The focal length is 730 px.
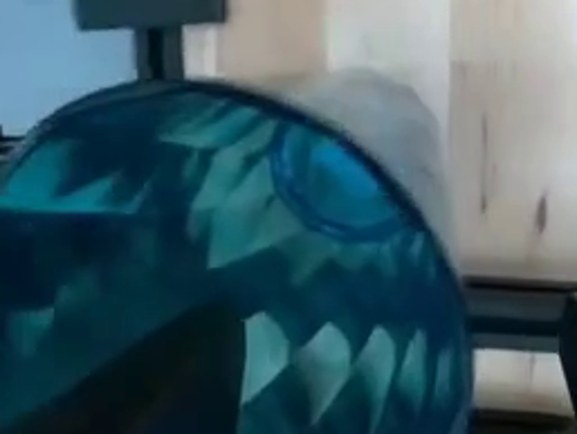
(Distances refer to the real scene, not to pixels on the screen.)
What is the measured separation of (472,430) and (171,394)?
0.742 ft

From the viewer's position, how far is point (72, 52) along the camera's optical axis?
899mm

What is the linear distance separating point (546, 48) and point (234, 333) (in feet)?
0.610

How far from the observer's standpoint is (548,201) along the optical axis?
25.6 cm

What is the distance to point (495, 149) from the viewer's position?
25.6cm

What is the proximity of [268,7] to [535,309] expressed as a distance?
0.144m

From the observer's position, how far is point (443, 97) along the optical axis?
0.838ft

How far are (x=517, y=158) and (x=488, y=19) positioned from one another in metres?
0.050

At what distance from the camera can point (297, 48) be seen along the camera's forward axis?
26.4 cm

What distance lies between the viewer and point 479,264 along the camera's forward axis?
270mm

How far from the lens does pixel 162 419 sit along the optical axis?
2.78 inches

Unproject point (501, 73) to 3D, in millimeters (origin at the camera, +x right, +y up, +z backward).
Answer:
(74, 50, -247)

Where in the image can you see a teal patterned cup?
[297,291]

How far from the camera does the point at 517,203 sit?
25.9cm

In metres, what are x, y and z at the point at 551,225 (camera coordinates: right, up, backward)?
(0.096, -0.003, -0.259)
